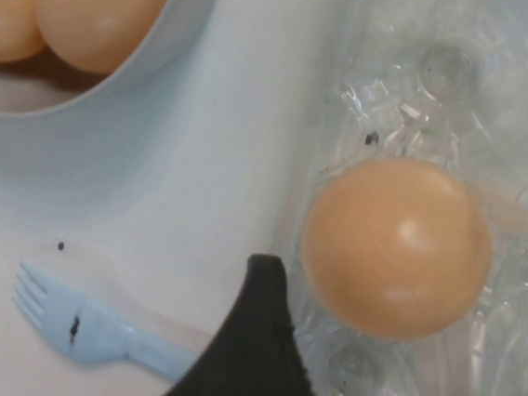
narrower than 11 cm, the egg @ [397, 240]? Return JSON.
=> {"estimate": true}
Which is nearer in depth, the bowl @ [40, 85] or the egg @ [397, 240]? Return JSON.
=> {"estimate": "egg"}
Estimate the distance that separates the egg @ [397, 240] and the bowl @ [40, 85]. Report lengths in centimeters. Return JSON.
=> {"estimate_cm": 13.1}
